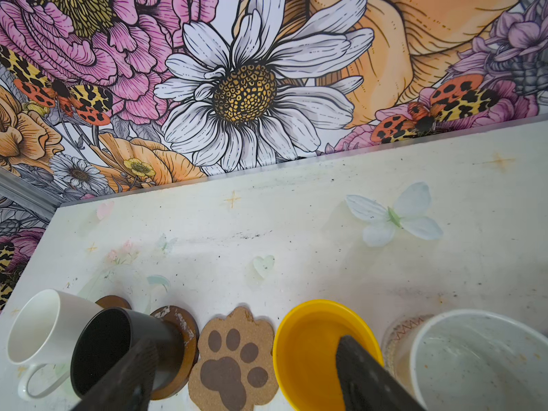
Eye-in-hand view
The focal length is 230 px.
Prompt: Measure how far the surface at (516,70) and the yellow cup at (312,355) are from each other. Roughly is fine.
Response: around 406 millimeters

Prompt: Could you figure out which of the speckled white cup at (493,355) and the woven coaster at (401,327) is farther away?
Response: the woven coaster

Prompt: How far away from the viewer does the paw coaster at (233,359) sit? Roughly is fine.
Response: around 276 millimeters

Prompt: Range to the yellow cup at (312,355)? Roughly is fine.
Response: around 252 millimeters

